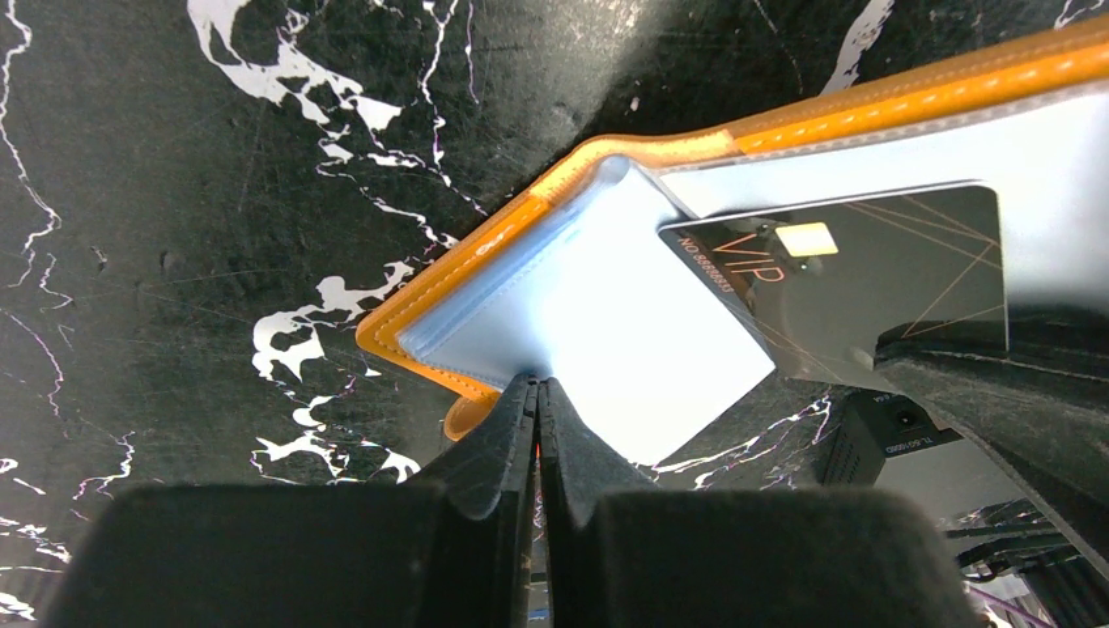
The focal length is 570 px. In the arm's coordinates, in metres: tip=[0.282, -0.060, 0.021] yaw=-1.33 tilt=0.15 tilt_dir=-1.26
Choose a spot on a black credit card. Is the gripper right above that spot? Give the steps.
Black credit card: pixel (845, 275)
Where the gripper would land: (531, 362)
Gap right in the picture ≈ 0.058 m
Gap up in the picture ≈ 0.049 m
Picture right, in the arm's axes = (cos(yaw), sin(yaw)) = (cos(-1.33), sin(-1.33)) = (0.238, -0.971)
Picture up, in the arm's axes = (-sin(yaw), cos(yaw)) = (0.971, 0.238)
Move = gap right × picture right + gap up × picture up = 0.058 × (0.238, -0.971) + 0.049 × (0.971, 0.238) = (0.061, -0.045) m
New position = tip + move = (0.282, -0.060) + (0.061, -0.045) = (0.343, -0.105) m
Length of the move = √(0.061² + (-0.045)²) = 0.076 m
Lined up (within 0.02 m)? 0.076 ≥ 0.02, so no
